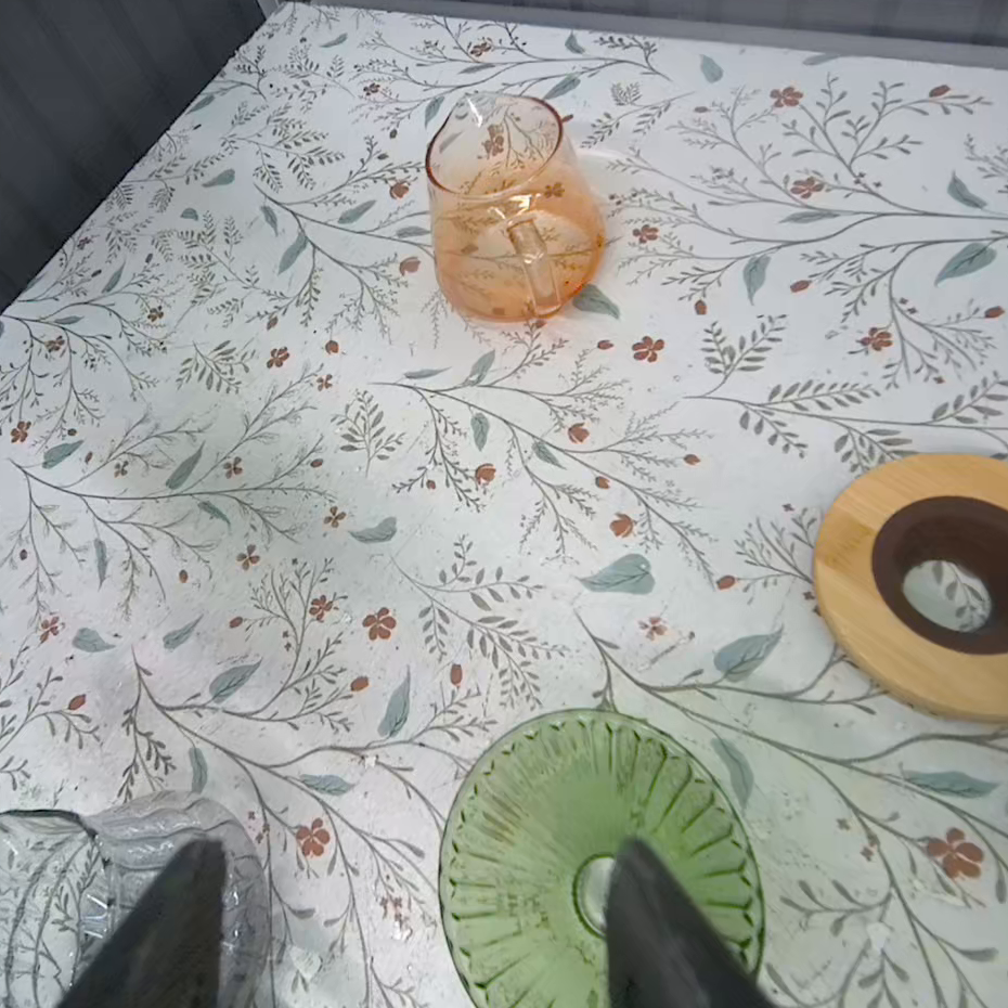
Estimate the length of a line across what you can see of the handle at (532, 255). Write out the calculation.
Real size: about 4.9 cm
Opposite edges: (521, 222), (551, 311)
Apparent size = sqrt((551 - 521)^2 + (311 - 222)^2) = 94 px
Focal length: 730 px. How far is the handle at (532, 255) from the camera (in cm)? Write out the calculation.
Depth = focal length * real size / apparent size = 730 * 4.9 / 94 = 38.1 cm
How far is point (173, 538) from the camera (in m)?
0.44
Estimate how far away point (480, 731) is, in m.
0.33
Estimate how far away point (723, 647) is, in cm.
31.6
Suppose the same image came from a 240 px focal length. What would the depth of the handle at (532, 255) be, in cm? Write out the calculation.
Depth = focal length * real size / apparent size = 240 * 4.9 / 94 = 12.5 cm
